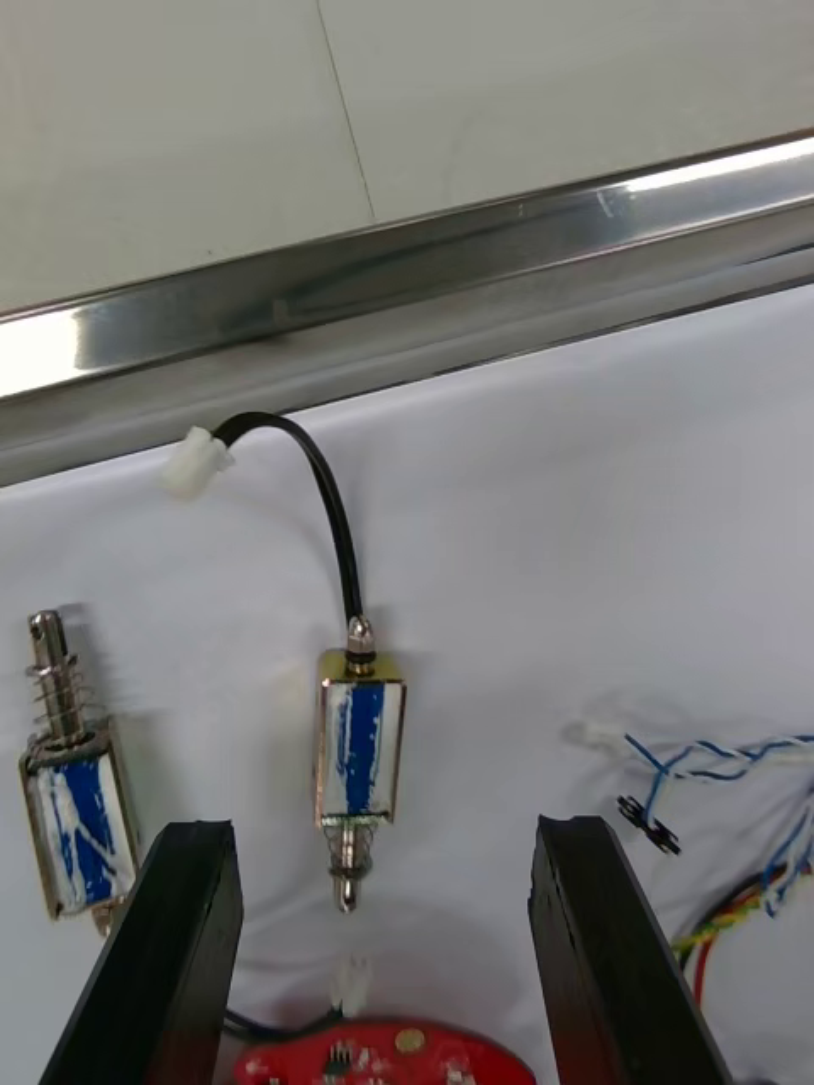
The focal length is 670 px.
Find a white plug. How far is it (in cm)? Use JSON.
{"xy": [199, 458], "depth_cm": 12.5}
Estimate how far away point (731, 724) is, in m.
0.156
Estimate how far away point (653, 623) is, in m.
0.149
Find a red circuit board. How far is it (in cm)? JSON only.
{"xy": [346, 1053], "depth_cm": 13.0}
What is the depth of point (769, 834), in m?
0.162
